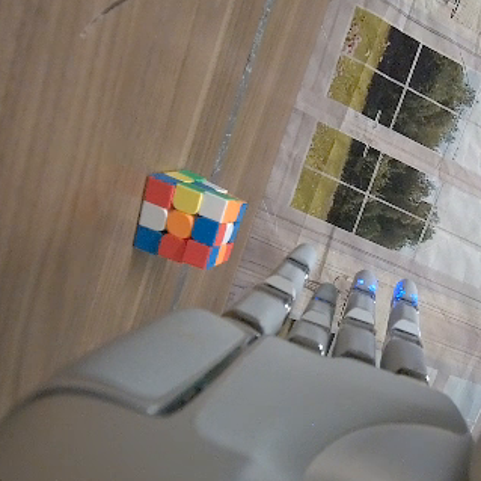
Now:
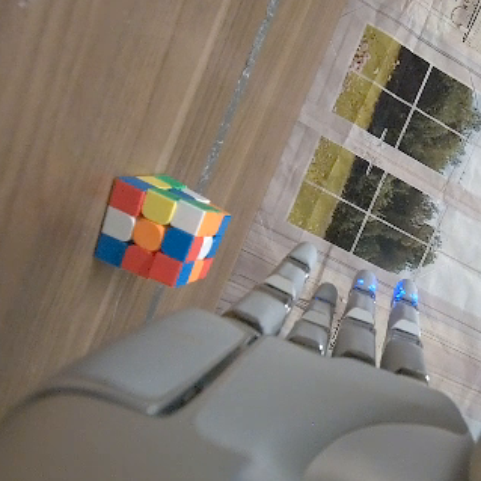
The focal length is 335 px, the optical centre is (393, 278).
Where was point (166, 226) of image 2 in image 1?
[195, 216]
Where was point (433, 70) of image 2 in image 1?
[423, 48]
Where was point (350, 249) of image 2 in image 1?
[352, 230]
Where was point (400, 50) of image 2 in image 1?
[390, 31]
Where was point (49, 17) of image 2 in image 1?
[99, 43]
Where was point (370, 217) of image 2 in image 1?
[369, 198]
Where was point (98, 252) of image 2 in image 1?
[137, 242]
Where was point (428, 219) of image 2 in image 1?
[426, 196]
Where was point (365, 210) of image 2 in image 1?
[364, 191]
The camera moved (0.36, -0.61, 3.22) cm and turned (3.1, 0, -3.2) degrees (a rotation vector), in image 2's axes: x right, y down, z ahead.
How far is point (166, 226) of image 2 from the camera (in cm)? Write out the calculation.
In image 1: (195, 216)
Lens distortion: small
Corrected for the turn = (195, 216) rotated by (-3.1, 0, 3.2) degrees = (200, 224)
Disparity in x = 200 - 166 = 34 px
Pixels from centre = 200 - 393 = -193 px
Depth = (focal length × move right - pixels from centre × move ahead) / disparity = (335 × 0.36 - (-193) × 3.22) / 34 = (120.6 - (-621.46)) / 34 = 742.06 / 34 = 21.8 cm
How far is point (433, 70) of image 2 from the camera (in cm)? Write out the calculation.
In image 1: (423, 48)
Lens distortion: small, but non-square pixels can throw off triangulation
Estimated depth ≈ 59.6 cm
